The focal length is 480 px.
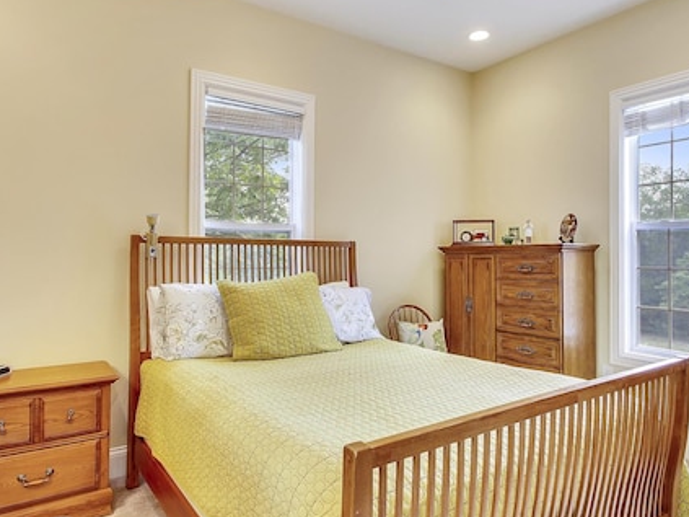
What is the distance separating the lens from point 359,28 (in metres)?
3.58

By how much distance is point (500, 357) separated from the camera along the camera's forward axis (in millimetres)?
3593

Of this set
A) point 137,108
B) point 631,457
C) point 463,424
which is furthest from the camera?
point 137,108

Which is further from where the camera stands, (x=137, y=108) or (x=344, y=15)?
(x=344, y=15)

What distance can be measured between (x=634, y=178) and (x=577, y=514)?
8.83 feet

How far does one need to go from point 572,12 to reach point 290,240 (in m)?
2.55

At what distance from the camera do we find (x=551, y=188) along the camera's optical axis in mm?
3769

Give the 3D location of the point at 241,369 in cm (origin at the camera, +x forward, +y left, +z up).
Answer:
(230, 49, -53)

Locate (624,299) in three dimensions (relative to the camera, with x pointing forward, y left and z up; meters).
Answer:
(3.36, -1.98, -0.29)

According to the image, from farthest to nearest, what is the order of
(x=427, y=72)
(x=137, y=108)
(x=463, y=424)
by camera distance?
1. (x=427, y=72)
2. (x=137, y=108)
3. (x=463, y=424)

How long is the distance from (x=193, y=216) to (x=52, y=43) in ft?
3.89

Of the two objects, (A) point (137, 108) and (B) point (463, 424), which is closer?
(B) point (463, 424)

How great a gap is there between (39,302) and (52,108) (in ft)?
3.46

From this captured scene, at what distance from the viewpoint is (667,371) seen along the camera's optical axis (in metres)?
1.75

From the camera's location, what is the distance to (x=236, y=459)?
1.51 meters

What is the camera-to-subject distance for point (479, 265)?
148 inches

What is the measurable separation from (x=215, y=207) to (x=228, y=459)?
196 centimetres

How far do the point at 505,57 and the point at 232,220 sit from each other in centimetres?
277

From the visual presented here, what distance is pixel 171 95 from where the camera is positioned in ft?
9.67

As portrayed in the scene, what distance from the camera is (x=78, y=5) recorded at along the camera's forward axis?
8.75 ft

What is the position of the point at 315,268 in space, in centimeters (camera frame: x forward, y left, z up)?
(340, 21, -7)

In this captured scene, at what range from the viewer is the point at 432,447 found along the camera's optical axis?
1.09 m

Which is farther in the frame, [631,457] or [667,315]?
[667,315]
